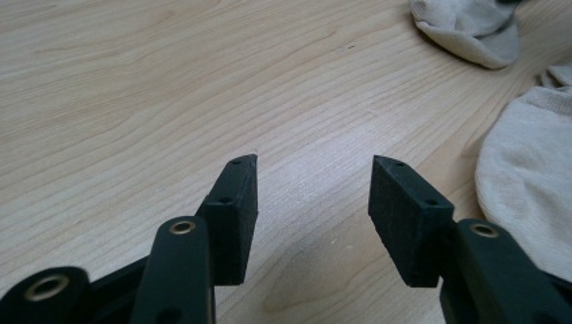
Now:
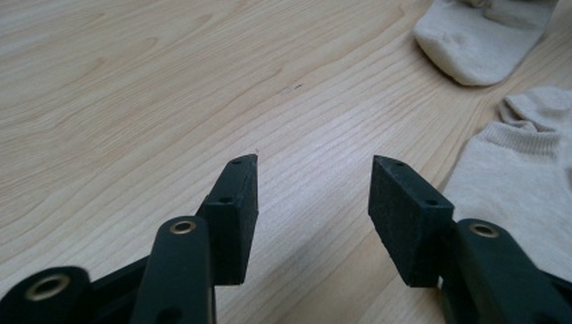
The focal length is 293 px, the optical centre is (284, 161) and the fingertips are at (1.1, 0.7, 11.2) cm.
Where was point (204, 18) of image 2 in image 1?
out of view
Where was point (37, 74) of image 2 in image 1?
[116, 20]
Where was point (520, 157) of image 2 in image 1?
[559, 118]
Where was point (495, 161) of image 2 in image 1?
[536, 119]
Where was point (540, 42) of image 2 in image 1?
out of view
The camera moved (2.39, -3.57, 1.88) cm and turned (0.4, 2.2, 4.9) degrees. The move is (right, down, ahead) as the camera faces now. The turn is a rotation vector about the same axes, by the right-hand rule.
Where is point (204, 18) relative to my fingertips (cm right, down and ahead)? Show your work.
Same point in image 1: out of view, so can't triangulate
Depth ≈ 24.0 cm
Right of the camera = (x - centre x) * depth / focal length = (204 - 284) * 24.0 / 293 = -6.6 cm
Down from the camera = (y - centre y) * depth / focal length = (18 - 161) * 24.0 / 293 = -11.7 cm
From the fingertips = (right, down, depth) - fingertips = (-6.6, -11.7, 24.0) - (1.1, 0.7, 11.2) = (-7.7, -12.4, 12.8) cm
Between the fingers? no
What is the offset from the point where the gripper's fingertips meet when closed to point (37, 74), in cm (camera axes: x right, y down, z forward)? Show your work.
Same point in image 1: (116, 20)
Lens distortion: small
With the camera's turn undone = (116, 20) rotated by (-0.4, -2.2, -4.9) degrees = (90, 35)
Disparity in x = 90 - 37 = 53 px
Pixels from centre = 90 - 284 = -194 px
Depth = (focal length * move right - pixels from centre * move ahead) / disparity = (293 * 2.39 - (-194) * 1.88) / 53 = (700.27 - (-364.72)) / 53 = 1064.99 / 53 = 20.1 cm
Right of the camera ≈ -17.2 cm
Down from the camera ≈ -6.0 cm
From the fingertips = (right, down, depth) - fingertips = (-17.2, -6.0, 20.1) - (1.1, 0.7, 11.2) = (-18.3, -6.7, 8.9) cm
Between the fingers? no
